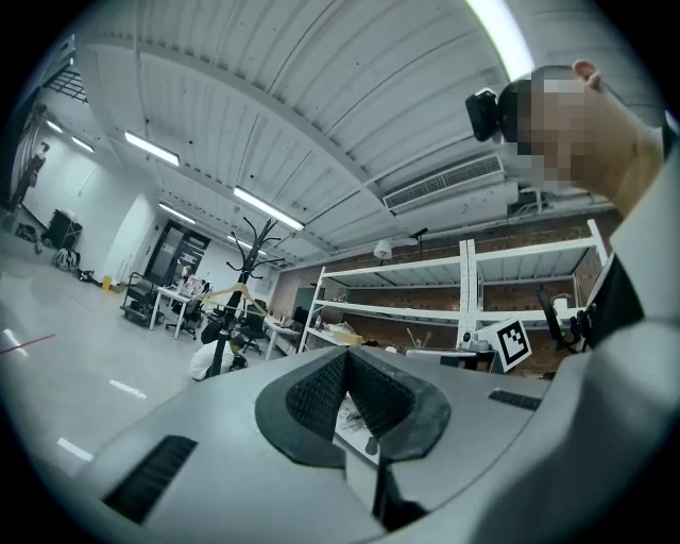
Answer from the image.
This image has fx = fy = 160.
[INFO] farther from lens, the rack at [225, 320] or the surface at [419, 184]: The surface at [419, 184].
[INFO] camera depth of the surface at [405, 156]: 5 ft.
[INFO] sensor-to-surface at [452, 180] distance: 4 ft.
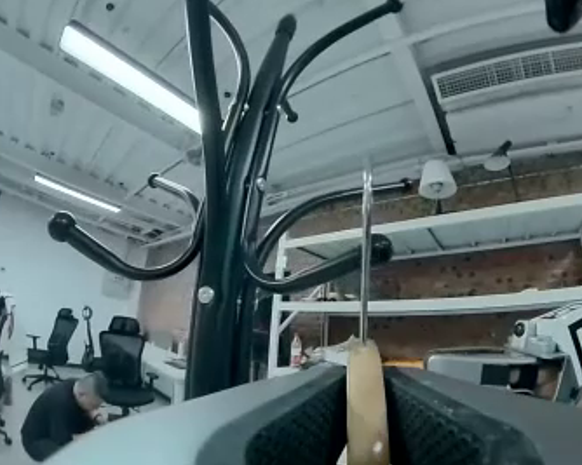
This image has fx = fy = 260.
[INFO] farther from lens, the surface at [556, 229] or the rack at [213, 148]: The surface at [556, 229].
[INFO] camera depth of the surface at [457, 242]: 5 ft.
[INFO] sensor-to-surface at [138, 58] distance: 5 ft.
